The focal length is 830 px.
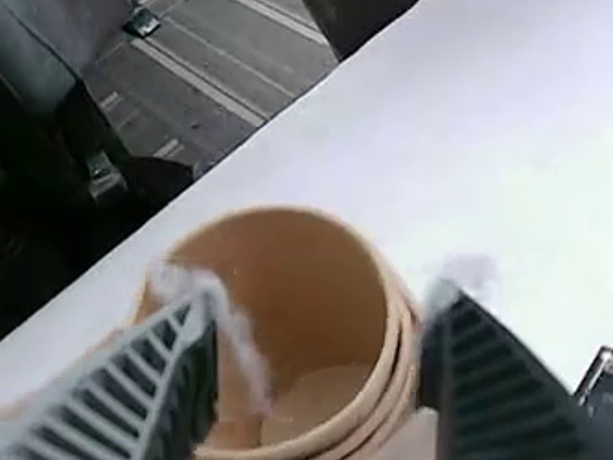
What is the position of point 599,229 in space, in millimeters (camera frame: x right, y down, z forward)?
(145, -1, 423)

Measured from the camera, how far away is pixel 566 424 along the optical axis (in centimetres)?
10.1

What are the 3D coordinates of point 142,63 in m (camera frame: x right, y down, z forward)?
(-0.367, -0.372, 1.822)

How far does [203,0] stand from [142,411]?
1.900 m

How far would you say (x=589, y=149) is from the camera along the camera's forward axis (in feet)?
1.481

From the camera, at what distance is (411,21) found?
551mm

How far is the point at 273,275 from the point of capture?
26.1cm

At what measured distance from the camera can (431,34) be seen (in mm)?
539

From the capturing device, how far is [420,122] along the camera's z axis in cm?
49.5

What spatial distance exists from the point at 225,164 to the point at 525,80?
0.188m

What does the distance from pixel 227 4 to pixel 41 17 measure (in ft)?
3.993

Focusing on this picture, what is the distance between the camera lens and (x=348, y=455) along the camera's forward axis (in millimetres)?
213

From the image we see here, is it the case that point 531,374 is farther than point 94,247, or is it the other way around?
point 94,247

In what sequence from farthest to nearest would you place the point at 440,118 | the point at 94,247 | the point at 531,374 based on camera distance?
the point at 94,247 → the point at 440,118 → the point at 531,374

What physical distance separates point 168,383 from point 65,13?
2.252 ft

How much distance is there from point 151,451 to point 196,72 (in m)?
1.699

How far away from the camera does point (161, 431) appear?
0.103m

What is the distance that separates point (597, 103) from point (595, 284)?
0.383ft

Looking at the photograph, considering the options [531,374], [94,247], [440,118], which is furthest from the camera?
[94,247]

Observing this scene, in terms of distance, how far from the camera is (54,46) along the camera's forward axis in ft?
2.351

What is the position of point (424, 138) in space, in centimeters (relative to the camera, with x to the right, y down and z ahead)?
(6.9, -5.3, 48.6)
